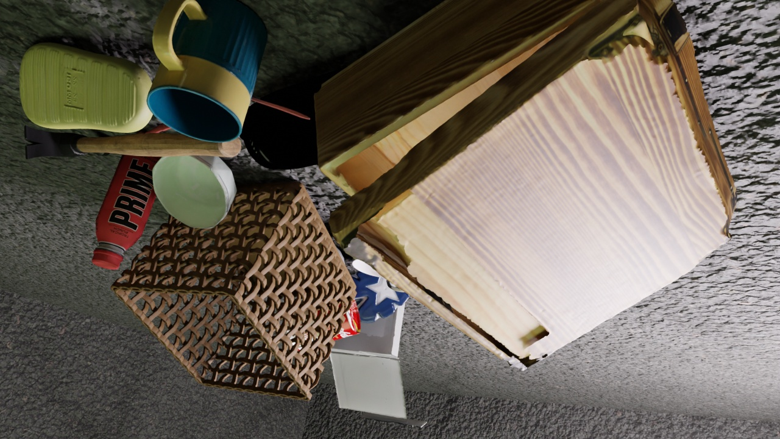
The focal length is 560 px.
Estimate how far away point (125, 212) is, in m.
0.755
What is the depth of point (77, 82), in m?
0.575
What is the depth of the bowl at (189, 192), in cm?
78.7
